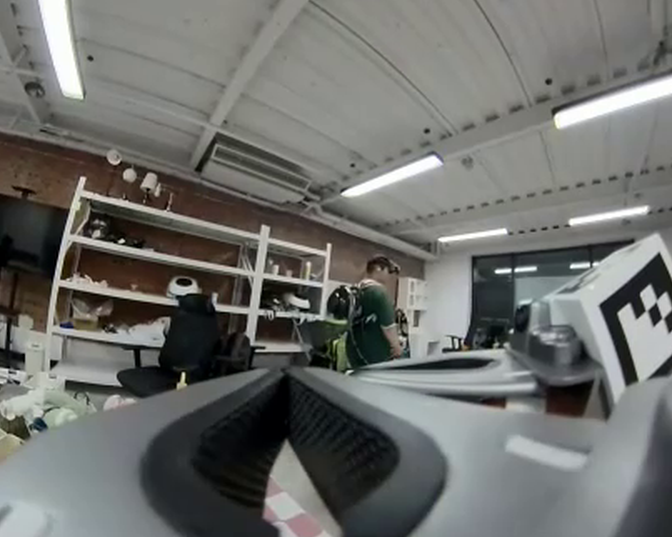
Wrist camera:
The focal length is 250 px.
Q1. Tell me how far into the scene the point at (169, 102) sits, measured from the camera.
(A) 5.5 ft
(B) 8.3 ft
(C) 12.6 ft
A1. A

Q2. Tell me how far into the scene the point at (295, 70) sits, measured from the camera.
(A) 9.4 ft
(B) 5.0 ft
A2. B

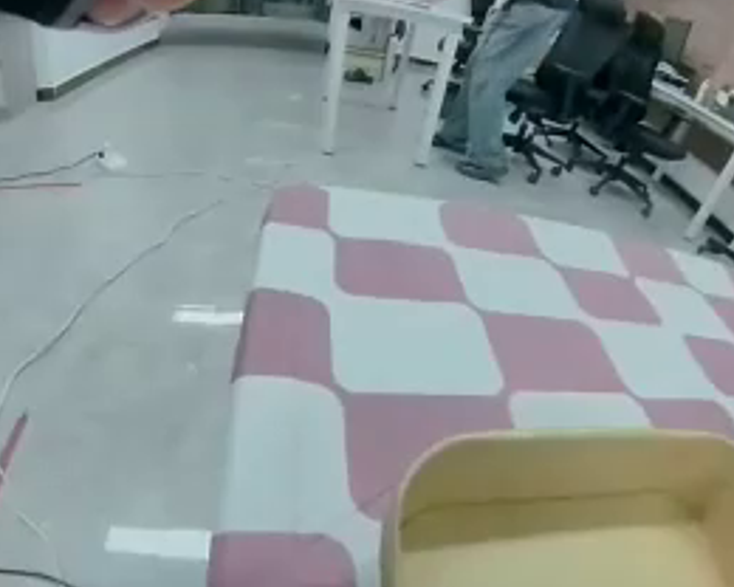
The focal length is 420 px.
Q3. Tell me how far into the scene the point at (136, 469) sits, measured from the camera.
(A) 2.5 ft
(B) 4.3 ft
(C) 7.4 ft
A3. A

Q4. Tell me how far into the scene the point at (407, 416) sits, measured from the camera.
(A) 0.3 ft
(B) 0.6 ft
A4. B

